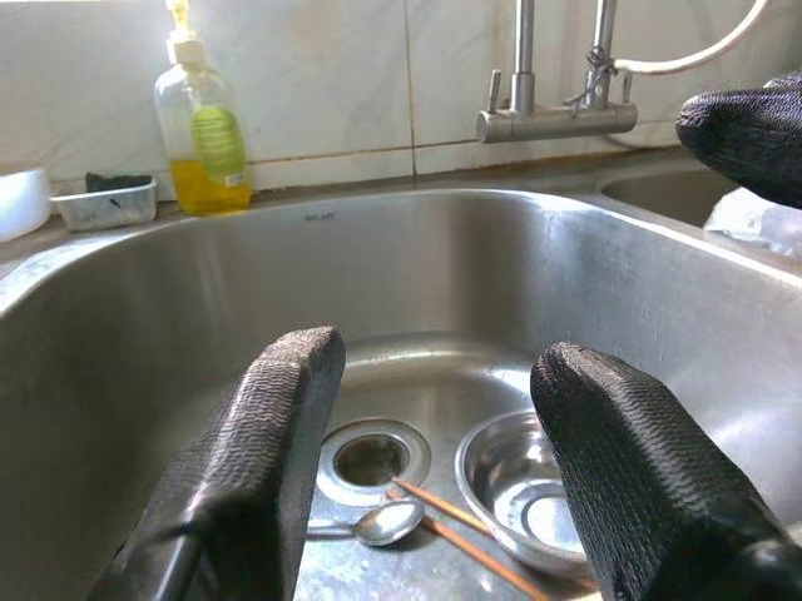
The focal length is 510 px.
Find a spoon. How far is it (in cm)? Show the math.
Location: (389, 522)
Endpoints: (327, 538), (423, 515)
Size in pixels = sqrt((423 - 327)**2 + (538 - 515)**2) = 99 px
Physical size ~ 7.5 cm
Depth = focal length * physical size / size in pixels = 510 * 7.5 / 99 = 38.6 cm
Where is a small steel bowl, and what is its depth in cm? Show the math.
Location: (508, 475)
Endpoints: (490, 421), (538, 568)
Size in pixels = sqrt((538 - 490)**2 + (568 - 421)**2) = 155 px
Physical size ~ 11.6 cm
Depth = focal length * physical size / size in pixels = 510 * 11.6 / 155 = 38.2 cm
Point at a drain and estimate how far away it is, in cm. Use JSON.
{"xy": [371, 451], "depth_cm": 47.3}
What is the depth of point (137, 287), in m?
0.421
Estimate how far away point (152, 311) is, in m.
0.433
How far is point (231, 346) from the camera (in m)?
0.503
